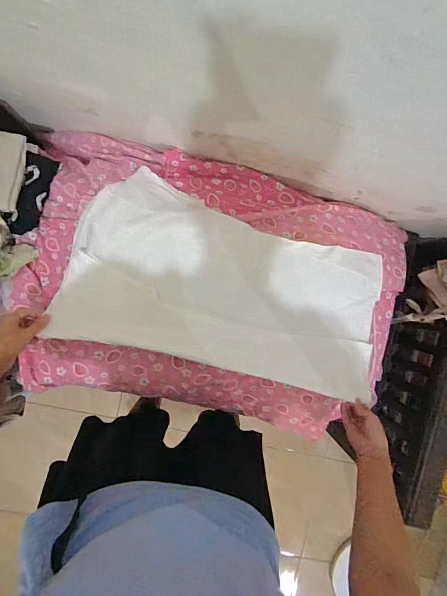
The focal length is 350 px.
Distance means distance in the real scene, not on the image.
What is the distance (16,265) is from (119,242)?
0.224m

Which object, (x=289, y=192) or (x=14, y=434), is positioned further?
(x=14, y=434)

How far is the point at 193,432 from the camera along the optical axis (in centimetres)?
84.2

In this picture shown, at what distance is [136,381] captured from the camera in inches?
25.96

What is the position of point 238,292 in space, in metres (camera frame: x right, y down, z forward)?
(0.027, -0.010, 0.631)

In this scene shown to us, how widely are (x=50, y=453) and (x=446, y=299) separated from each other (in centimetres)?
124.2

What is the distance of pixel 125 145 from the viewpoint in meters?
0.713

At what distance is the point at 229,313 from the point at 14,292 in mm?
429

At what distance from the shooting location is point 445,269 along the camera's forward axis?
0.746 m

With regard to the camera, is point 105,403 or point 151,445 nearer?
point 151,445

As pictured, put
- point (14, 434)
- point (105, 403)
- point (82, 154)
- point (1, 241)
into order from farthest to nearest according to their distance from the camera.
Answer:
1. point (105, 403)
2. point (14, 434)
3. point (82, 154)
4. point (1, 241)

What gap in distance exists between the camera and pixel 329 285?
64.9cm

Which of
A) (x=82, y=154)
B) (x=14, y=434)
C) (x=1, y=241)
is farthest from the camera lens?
(x=14, y=434)

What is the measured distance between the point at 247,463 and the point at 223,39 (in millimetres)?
810

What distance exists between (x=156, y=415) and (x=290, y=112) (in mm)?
684

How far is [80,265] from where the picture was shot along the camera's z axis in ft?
1.938

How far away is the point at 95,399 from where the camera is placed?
4.119 ft

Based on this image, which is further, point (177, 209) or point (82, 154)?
point (82, 154)

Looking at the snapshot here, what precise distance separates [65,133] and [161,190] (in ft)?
0.920

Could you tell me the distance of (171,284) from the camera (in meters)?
0.618

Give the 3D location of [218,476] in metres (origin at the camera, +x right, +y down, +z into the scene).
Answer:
(-0.011, 0.417, 0.810)

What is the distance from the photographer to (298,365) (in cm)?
63.0

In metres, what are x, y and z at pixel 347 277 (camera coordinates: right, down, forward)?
(0.237, -0.039, 0.662)
